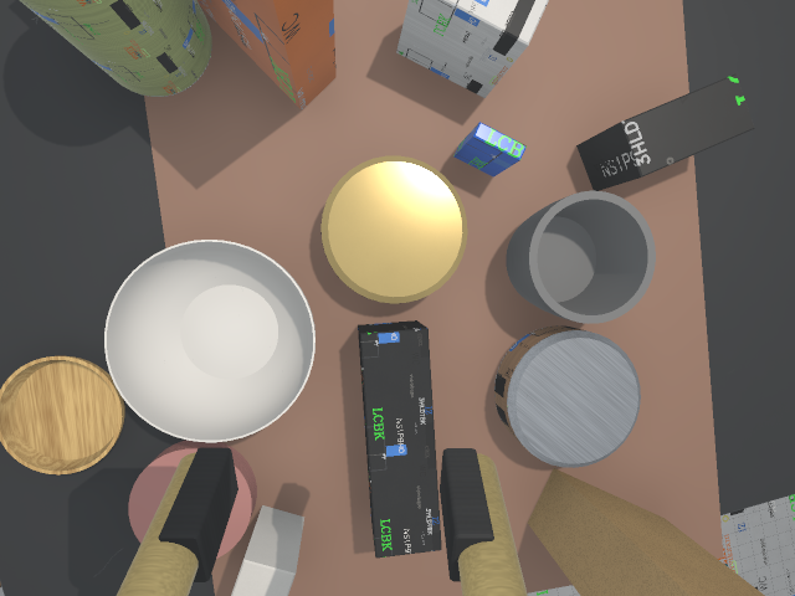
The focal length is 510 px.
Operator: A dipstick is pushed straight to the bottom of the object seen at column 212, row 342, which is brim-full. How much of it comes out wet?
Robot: 43 millimetres
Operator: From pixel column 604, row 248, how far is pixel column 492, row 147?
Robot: 107 millimetres
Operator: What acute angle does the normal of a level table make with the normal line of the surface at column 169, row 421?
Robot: 83°
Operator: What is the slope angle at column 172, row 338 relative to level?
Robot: 36°
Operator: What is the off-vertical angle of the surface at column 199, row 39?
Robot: 0°
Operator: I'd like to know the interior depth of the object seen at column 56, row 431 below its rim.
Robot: 10 millimetres
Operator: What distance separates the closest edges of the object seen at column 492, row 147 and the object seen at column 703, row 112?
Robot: 53 millimetres
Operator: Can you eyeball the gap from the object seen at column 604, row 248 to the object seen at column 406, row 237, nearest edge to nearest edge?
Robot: 31 millimetres
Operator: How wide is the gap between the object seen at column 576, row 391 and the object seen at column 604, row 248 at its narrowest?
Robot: 7 millimetres
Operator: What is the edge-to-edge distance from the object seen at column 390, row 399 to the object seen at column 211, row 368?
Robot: 24 millimetres
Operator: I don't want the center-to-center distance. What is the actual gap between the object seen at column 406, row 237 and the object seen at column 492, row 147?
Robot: 21 millimetres
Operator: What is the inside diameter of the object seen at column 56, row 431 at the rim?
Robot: 66 millimetres
